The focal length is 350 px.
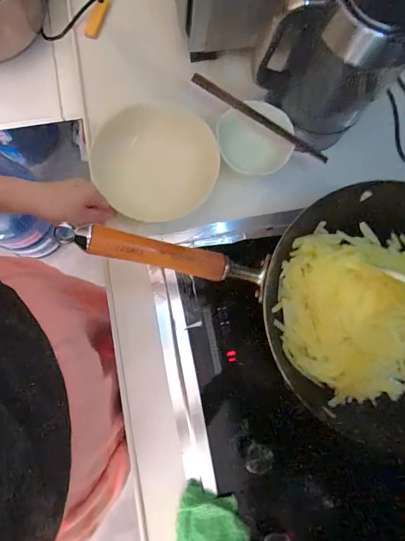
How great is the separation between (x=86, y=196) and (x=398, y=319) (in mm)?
451

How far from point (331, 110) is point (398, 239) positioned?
21.6 cm

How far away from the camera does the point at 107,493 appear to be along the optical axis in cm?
47.7

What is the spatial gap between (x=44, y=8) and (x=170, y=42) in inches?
11.52

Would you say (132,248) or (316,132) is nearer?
(132,248)

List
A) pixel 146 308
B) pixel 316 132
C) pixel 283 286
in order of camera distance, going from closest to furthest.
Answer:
pixel 283 286 < pixel 316 132 < pixel 146 308

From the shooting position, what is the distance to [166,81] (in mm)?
641

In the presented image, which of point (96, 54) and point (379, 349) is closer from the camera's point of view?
point (379, 349)

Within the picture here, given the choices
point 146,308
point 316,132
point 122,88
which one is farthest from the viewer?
point 146,308

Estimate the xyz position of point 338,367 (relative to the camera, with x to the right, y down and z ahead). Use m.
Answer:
(0.170, 0.121, 0.474)

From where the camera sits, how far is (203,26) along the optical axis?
0.574m

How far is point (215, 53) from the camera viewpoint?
1.987 feet

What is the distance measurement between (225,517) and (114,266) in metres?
0.476

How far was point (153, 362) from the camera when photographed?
816mm

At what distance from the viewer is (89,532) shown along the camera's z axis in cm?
42.3

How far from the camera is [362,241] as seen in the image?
512 millimetres

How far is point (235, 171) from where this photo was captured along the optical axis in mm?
569

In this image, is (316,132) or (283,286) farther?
(316,132)

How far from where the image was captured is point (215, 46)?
596 mm

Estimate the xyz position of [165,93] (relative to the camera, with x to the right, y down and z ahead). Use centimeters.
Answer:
(-7.3, -33.8, 65.2)

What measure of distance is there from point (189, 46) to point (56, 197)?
377mm

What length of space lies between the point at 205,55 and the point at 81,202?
0.364 metres

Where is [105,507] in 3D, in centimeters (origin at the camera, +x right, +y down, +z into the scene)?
(-12.9, 30.8, 46.1)
